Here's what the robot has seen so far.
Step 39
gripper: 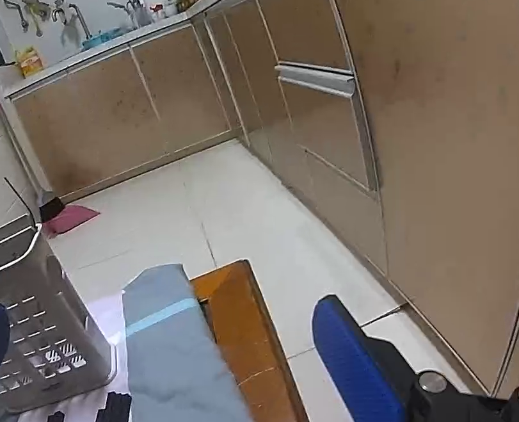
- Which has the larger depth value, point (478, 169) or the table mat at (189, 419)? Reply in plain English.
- Measured from the camera, the farther of point (478, 169) and the table mat at (189, 419) is point (478, 169).
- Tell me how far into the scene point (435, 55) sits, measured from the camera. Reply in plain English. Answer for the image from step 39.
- Looking through the camera, point (435, 55) is about 44.1 cm away.
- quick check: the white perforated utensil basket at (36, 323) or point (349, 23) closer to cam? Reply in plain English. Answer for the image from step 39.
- Of the white perforated utensil basket at (36, 323) and point (349, 23), the lower depth value goes to the white perforated utensil basket at (36, 323).
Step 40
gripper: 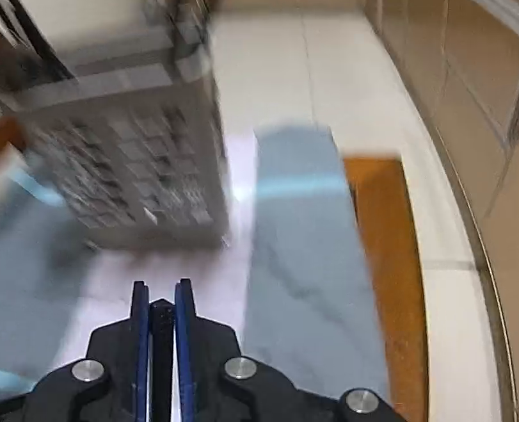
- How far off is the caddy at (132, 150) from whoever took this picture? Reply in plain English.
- The caddy at (132, 150) is at a depth of 26.6 cm.
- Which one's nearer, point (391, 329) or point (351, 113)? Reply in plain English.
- Weighing point (391, 329) against point (351, 113) for camera distance, the nearer is point (391, 329).
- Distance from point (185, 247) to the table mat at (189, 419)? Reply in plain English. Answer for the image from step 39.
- The segment joining the table mat at (189, 419) and point (185, 247) has a length of 114.6 cm.
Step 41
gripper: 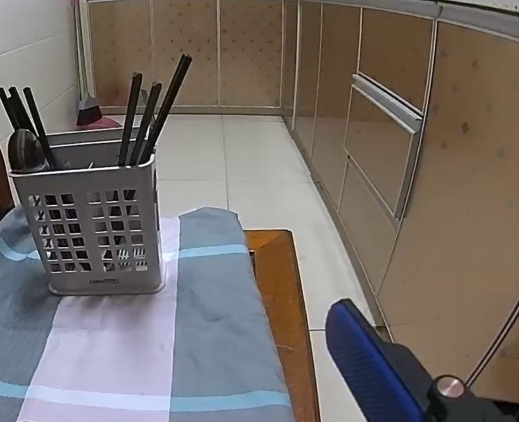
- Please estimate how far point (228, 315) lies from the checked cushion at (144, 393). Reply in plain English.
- The Euclidean distance from point (228, 315) to the checked cushion at (144, 393) measures 11.8 cm.
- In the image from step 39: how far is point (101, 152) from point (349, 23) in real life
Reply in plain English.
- As the crow flies, point (349, 23) to point (101, 152) is 186.6 cm.
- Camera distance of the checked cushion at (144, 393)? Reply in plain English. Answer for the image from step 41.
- The checked cushion at (144, 393) is at a depth of 30.3 cm.
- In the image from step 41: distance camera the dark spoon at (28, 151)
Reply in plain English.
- Looking through the camera, the dark spoon at (28, 151) is about 32.1 cm away.
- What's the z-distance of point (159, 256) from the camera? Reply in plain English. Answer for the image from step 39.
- As far as I can tell, point (159, 256) is 138.1 cm from the camera.
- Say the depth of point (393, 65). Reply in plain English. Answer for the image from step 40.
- The camera is separated from point (393, 65) by 149.9 cm.
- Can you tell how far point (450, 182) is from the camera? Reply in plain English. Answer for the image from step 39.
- The distance between the lens and point (450, 182) is 52.6 cm.
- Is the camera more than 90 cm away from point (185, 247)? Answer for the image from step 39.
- yes
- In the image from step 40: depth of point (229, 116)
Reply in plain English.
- The depth of point (229, 116) is 127.9 cm.
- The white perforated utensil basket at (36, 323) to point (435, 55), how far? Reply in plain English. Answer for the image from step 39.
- A straight line from the white perforated utensil basket at (36, 323) to point (435, 55) would be 53.1 cm long.
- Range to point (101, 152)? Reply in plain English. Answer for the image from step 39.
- Seen from the camera, point (101, 152) lies at a depth of 212.7 cm.
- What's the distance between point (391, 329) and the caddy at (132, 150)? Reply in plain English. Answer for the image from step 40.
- Straight-line distance, point (391, 329) to the caddy at (132, 150): 22.6 cm.
